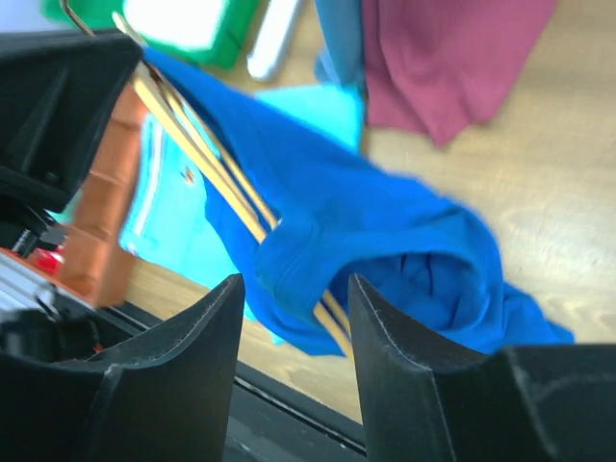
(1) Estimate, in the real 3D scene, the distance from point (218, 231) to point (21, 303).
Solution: The distance separating point (218, 231) and point (21, 303) is roughly 18.2 inches.
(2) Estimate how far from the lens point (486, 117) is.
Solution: Point (486, 117) is at a depth of 14.4 inches.
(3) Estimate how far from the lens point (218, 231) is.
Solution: Point (218, 231) sits 17.4 inches from the camera.
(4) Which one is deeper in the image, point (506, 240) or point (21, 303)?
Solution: Between point (21, 303) and point (506, 240), the object deeper in the scene is point (21, 303).
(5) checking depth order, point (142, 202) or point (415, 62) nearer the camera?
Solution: Between point (142, 202) and point (415, 62), the lens is nearest to point (415, 62).
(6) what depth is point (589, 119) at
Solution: The depth of point (589, 119) is 13.8 inches.
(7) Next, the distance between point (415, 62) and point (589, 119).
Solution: distance from point (415, 62) to point (589, 119) is roughly 6.8 inches
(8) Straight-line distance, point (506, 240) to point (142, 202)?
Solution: The 3D distance between point (506, 240) and point (142, 202) comes to 17.3 inches.
